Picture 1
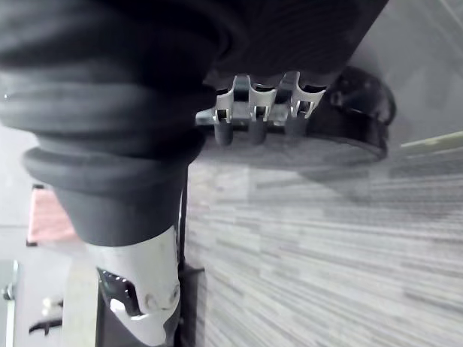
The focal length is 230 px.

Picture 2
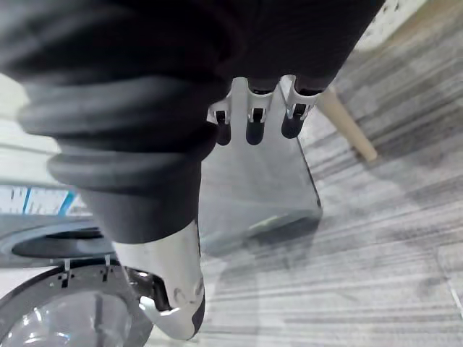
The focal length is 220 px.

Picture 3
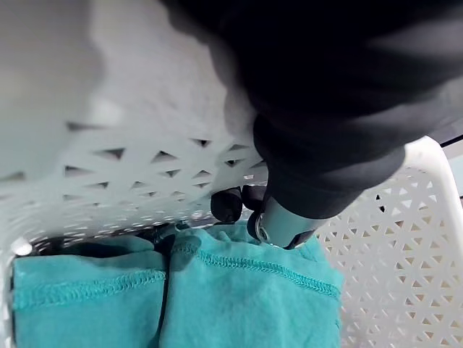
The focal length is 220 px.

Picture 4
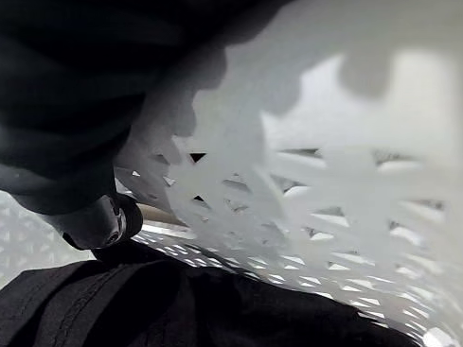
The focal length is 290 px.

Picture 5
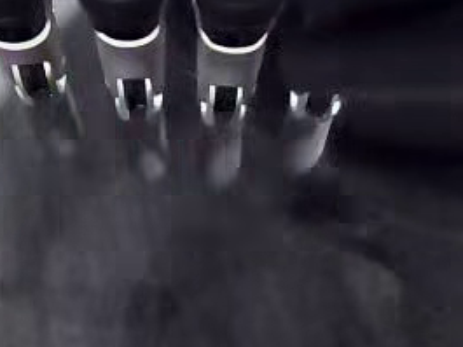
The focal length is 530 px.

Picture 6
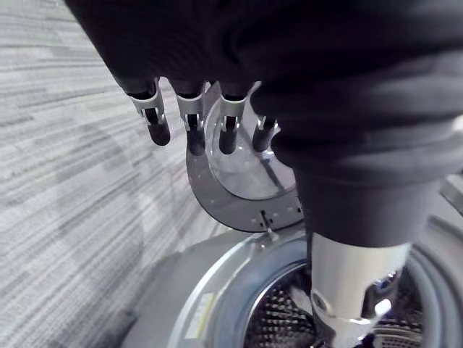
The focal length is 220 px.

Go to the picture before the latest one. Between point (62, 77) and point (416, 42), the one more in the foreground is point (416, 42).
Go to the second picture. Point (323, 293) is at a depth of fifty-six centimetres.
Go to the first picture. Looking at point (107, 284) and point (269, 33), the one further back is point (107, 284).
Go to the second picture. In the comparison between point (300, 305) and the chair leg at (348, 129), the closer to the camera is the chair leg at (348, 129).
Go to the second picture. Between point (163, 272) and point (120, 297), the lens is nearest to point (163, 272).
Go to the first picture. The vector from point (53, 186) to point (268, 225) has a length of one hundred three centimetres.
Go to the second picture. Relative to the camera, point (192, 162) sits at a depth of six centimetres.
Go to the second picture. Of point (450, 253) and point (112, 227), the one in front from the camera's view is point (112, 227).
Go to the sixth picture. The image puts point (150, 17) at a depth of six centimetres.
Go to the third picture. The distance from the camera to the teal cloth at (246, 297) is fourteen centimetres.
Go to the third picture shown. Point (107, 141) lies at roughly seven centimetres from the camera.
